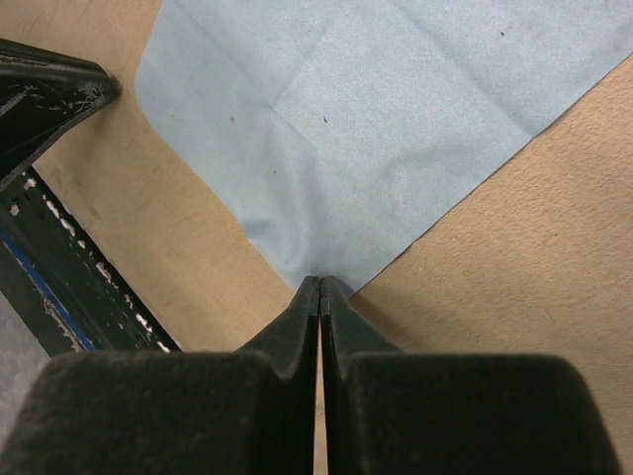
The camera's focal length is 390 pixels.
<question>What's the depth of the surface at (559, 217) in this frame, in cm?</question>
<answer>11</answer>
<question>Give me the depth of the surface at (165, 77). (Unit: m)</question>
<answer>0.16</answer>
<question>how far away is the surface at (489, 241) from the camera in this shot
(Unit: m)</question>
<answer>0.12</answer>
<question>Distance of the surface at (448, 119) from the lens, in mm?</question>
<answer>116</answer>
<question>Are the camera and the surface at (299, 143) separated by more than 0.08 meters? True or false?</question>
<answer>True.</answer>
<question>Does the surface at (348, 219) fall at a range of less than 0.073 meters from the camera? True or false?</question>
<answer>False.</answer>
